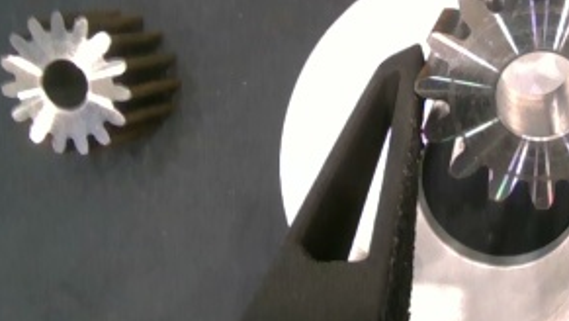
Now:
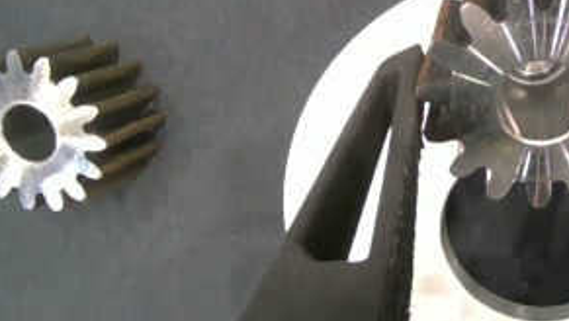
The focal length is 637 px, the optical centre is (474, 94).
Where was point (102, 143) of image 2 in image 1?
[128, 94]
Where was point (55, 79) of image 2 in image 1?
[92, 35]
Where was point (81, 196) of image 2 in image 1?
[106, 141]
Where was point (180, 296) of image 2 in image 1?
[184, 247]
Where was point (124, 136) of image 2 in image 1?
[145, 92]
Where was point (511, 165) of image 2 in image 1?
moved
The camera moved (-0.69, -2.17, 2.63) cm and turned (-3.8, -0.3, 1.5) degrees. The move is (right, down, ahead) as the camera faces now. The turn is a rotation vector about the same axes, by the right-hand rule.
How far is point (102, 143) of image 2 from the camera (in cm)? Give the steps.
In image 1: (128, 94)
Lens distortion: small
Without the rotation = (128, 94) rotated by (3.8, 0.3, -1.5) degrees = (131, 61)
Shift in y = 61 - 143 = -82 px
Pixels from centre = 61 - 94 = -33 px
Depth = (focal length * move down - pixels from centre * move ahead) / shift = (637 * (-2.17) - (-33) * 2.63) / (-82) = (-1382.29 - (-86.79)) / (-82) = -1295.5 / (-82) = 15.8 cm
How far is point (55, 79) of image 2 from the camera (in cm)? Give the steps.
In image 1: (92, 35)
Lens distortion: small
Without the rotation = (92, 35) rotated by (3.8, 0.3, -1.5) degrees = (92, 2)
Shift in y = 2 - 79 = -77 px
Pixels from centre = 2 - 94 = -92 px
Depth = (focal length * move down - pixels from centre * move ahead) / shift = (637 * (-2.17) - (-92) * 2.63) / (-77) = (-1382.29 - (-241.96)) / (-77) = -1140.33 / (-77) = 14.8 cm
